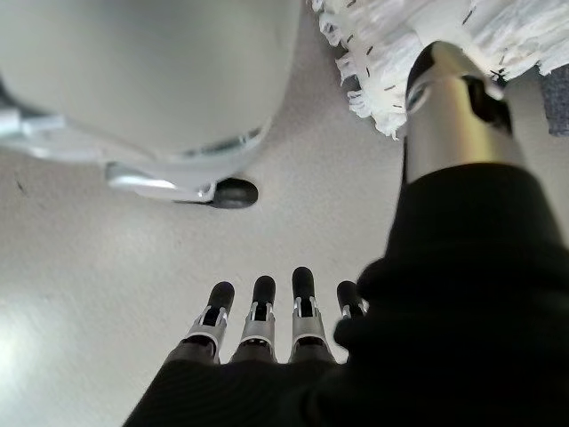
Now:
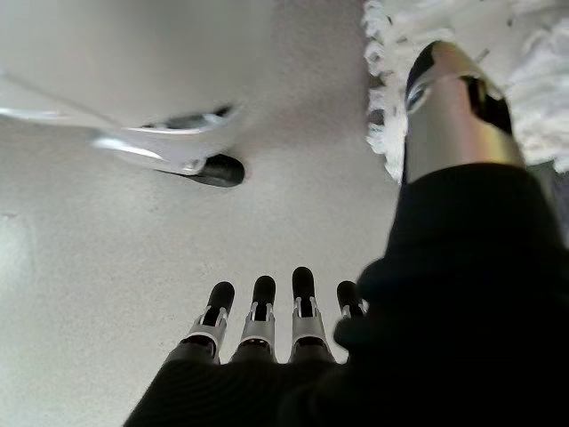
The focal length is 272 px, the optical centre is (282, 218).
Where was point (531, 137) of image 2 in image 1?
[507, 52]
